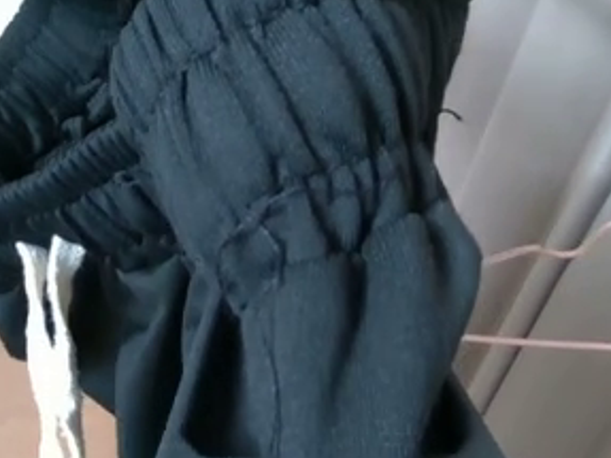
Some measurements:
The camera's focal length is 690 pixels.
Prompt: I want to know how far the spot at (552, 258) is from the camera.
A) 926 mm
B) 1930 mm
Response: A)

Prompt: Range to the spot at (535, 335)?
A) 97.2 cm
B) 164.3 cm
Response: A)

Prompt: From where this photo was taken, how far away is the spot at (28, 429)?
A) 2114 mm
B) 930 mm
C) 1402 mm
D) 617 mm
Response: C)

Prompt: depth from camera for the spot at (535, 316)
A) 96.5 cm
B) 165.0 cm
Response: A)

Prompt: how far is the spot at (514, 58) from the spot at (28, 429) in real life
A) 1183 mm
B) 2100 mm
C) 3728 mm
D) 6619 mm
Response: A)

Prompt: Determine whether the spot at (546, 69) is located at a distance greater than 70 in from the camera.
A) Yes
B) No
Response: B)

